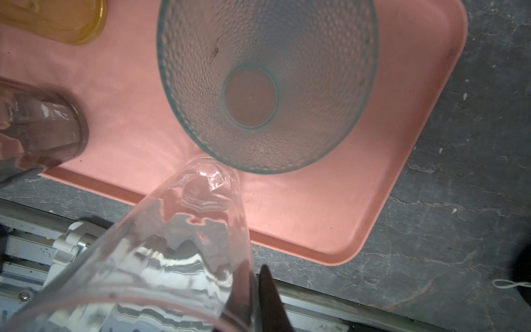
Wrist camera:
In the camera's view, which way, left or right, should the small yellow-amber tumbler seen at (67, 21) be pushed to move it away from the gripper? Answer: left
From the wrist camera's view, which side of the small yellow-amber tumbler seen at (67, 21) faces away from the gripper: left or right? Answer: left
